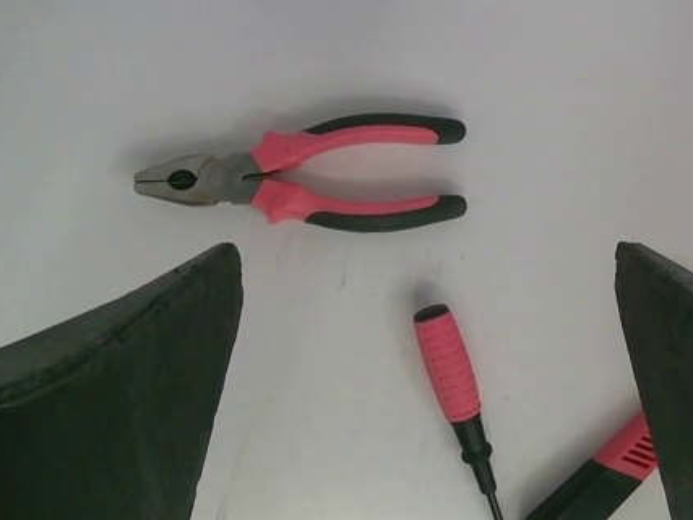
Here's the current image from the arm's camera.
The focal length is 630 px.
Q: How far laterally do the gripper fingers have to travel to be aligned with the thin red-handled screwdriver near (x=448, y=364)? I need it in millimeters. A rough figure will do.
A: 8 right
Q: Estimate how far the pliers sits to the left or right of the gripper tips. I need it in millimeters. A rough figure will do.
A: 112 left
